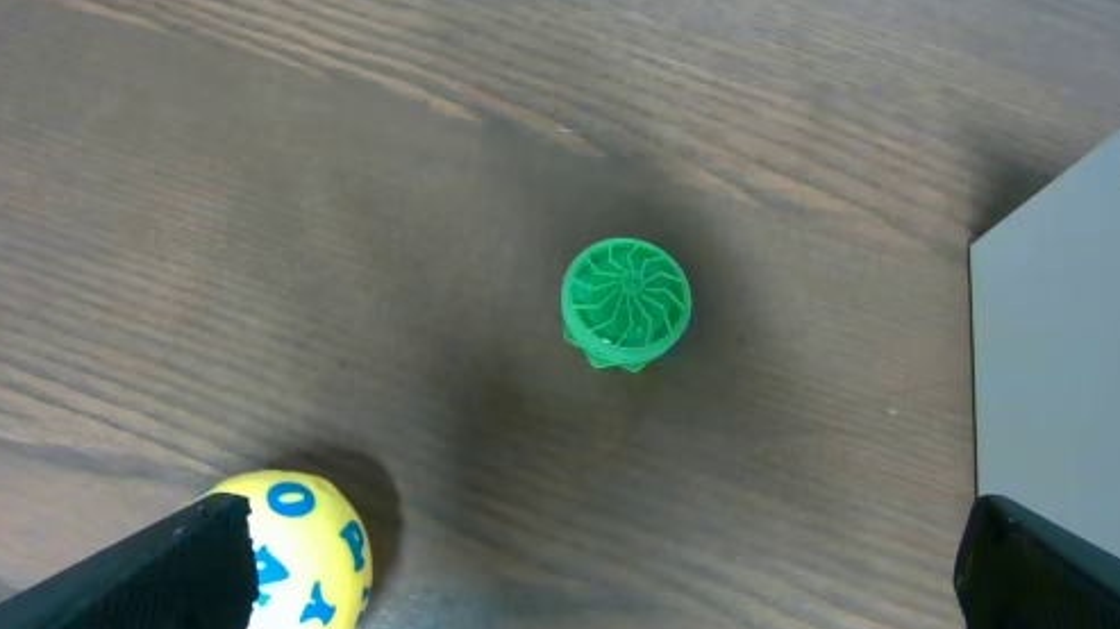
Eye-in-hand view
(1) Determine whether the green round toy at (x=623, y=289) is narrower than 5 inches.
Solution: yes
